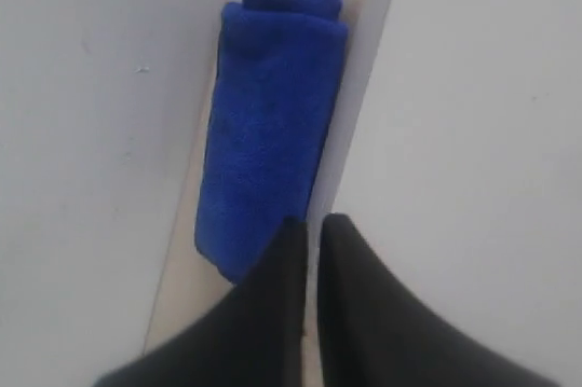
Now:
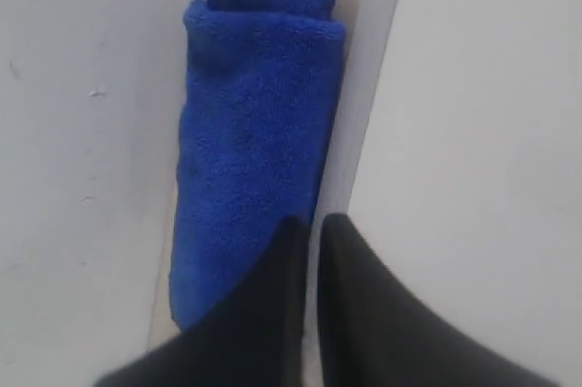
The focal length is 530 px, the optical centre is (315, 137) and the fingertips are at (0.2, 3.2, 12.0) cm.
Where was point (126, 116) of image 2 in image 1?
[162, 91]
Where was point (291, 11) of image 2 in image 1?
[309, 13]
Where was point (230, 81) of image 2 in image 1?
[259, 63]
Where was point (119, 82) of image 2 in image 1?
[160, 62]
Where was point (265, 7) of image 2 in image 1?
[289, 8]
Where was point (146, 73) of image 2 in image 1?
[180, 57]
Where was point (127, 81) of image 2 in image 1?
[165, 62]
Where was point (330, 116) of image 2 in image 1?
[333, 97]
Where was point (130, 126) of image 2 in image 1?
[163, 100]
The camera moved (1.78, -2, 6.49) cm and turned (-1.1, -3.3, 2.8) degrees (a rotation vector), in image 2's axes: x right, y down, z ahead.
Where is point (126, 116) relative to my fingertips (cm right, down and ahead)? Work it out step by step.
Same point in image 1: (162, 91)
Lens distortion: small
Without the rotation = (162, 91) rotated by (1.1, 3.3, -2.8) degrees = (192, 88)
Parallax in x = 192 − 126 = 66 px
Pixels from centre = 192 − 315 = -123 px
Depth = (focal length × move right − pixels from centre × move ahead) / parallax = (530 × 1.78 − (-123) × 6.49) / 66 = (943.4 − (-798.27)) / 66 = 1741.67 / 66 = 26.4 cm
Right of the camera = (x − centre x) × depth / focal length = (126 − 315) × 26.4 / 530 = -9.4 cm
Down from the camera = (y − centre y) × depth / focal length = (116 − 137) × 26.4 / 530 = -1.0 cm
Offset = (right, down, depth) − fingertips = (-9.4, -1.0, 26.4) − (0.2, 3.2, 12.0) = (-9.6, -4.2, 14.4) cm
Is that point where the fingertips would close? no
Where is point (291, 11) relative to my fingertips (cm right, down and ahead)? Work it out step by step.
Same point in image 1: (309, 13)
Lens distortion: small
Without the rotation = (309, 13) rotated by (1.1, 3.3, -2.8) degrees = (333, 2)
Parallax in x = 333 − 291 = 42 px
Pixels from centre = 333 − 315 = 18 px
Depth = (focal length × move right − pixels from centre × move ahead) / parallax = (530 × 1.78 − 18 × 6.49) / 42 = (943.4 − 116.82) / 42 = 826.58 / 42 = 19.7 cm
Right of the camera = (x − centre x) × depth / focal length = (291 − 315) × 19.7 / 530 = -0.9 cm
Down from the camera = (y − centre y) × depth / focal length = (11 − 137) × 19.7 / 530 = -4.7 cm
Offset = (right, down, depth) − fingertips = (-0.9, -4.7, 19.7) − (0.2, 3.2, 12.0) = (-1.1, -7.9, 7.7) cm
Is that point where the fingertips would close? no
